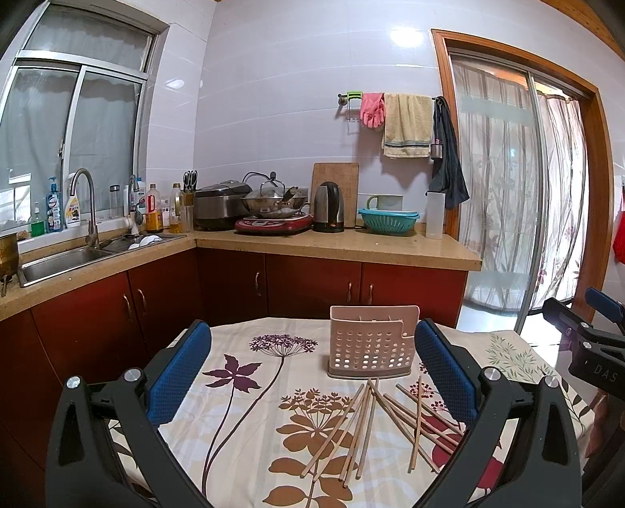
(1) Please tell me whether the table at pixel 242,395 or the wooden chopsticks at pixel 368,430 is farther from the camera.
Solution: That's the table.
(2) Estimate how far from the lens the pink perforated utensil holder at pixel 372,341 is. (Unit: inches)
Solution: Close to 17.2 inches.
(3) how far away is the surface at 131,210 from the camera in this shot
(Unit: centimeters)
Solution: It's 105.8 centimeters away.
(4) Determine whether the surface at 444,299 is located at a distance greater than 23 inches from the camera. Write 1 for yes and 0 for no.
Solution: 1
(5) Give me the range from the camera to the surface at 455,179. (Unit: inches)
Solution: Roughly 40.3 inches from the viewpoint.
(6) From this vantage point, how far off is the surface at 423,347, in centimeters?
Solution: The surface at 423,347 sits about 10.2 centimeters away.
